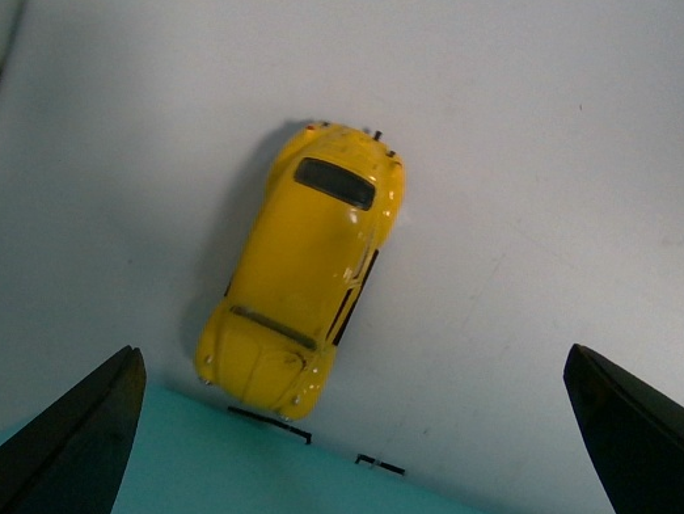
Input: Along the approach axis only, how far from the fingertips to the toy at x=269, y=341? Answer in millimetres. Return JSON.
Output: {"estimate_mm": 53}
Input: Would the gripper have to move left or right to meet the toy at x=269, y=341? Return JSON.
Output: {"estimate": "left"}
